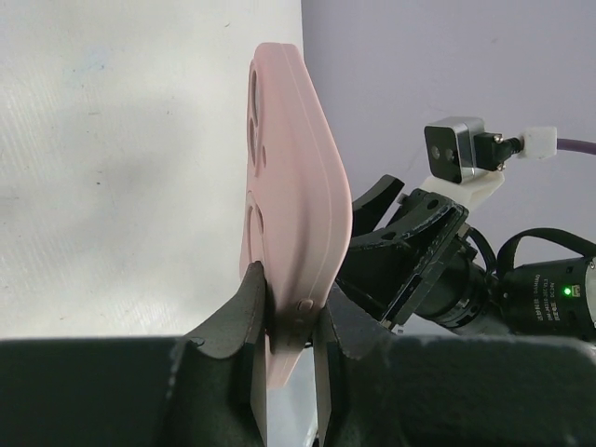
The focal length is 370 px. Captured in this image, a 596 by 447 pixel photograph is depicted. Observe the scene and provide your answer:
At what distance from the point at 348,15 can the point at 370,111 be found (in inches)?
6.98

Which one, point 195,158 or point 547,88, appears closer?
point 195,158

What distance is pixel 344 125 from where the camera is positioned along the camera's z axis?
0.76m

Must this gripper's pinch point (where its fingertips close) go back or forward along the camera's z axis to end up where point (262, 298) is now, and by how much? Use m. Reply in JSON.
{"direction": "back", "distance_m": 0.040}

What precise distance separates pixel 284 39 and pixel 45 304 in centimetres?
55.5

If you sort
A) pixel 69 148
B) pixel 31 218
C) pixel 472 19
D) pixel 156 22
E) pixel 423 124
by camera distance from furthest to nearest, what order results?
1. pixel 423 124
2. pixel 472 19
3. pixel 156 22
4. pixel 69 148
5. pixel 31 218

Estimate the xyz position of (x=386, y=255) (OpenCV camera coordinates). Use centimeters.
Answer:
(5.2, 1.6, 21.9)

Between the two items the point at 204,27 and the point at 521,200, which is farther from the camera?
the point at 521,200

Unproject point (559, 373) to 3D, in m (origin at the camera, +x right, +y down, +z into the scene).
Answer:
(0.023, 0.013, 0.032)

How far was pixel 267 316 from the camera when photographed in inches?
4.43

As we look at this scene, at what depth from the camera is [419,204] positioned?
23.2 centimetres

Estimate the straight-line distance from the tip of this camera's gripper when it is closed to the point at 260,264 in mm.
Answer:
17

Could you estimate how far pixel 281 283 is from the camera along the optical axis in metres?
0.10

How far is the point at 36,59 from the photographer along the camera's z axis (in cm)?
23.1

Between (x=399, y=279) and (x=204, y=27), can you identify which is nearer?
(x=399, y=279)

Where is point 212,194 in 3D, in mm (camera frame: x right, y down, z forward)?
(-106, -43, 444)

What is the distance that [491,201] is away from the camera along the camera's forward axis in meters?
0.73

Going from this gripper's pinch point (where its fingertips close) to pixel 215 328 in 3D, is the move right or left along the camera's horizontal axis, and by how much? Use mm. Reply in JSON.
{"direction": "left", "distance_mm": 18}

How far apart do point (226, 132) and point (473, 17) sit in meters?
0.48

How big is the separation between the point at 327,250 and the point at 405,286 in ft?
0.48

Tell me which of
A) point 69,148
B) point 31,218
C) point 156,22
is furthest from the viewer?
point 156,22

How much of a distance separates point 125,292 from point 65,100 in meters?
0.16

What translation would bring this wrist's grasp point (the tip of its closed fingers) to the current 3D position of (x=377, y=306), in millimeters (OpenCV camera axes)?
(49, 30, 72)

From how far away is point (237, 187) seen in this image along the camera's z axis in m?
0.50

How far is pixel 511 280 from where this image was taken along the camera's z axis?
24.6 centimetres

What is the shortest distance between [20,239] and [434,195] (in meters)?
0.26

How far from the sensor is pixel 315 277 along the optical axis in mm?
90
